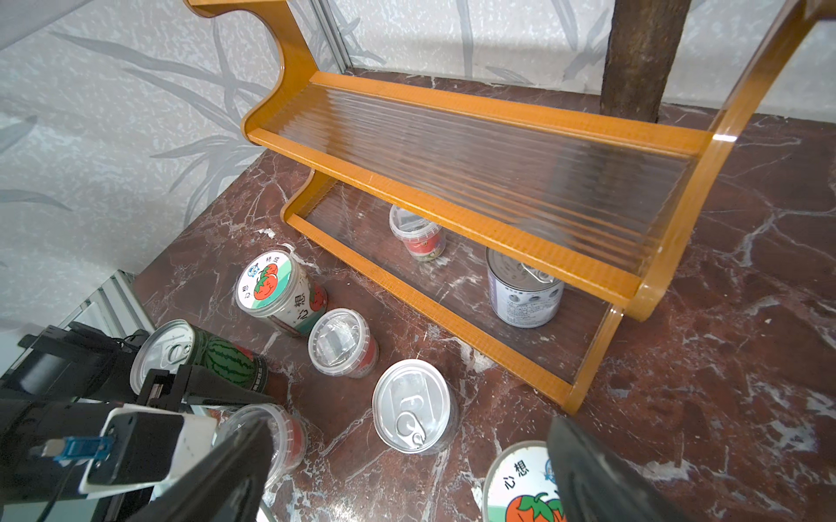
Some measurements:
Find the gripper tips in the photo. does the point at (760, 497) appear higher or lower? lower
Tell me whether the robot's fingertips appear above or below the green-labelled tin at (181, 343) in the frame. below
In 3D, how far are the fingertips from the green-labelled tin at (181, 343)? 328 millimeters
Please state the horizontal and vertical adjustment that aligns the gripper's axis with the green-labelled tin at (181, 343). left by 245 millimeters, then down by 124 millimeters
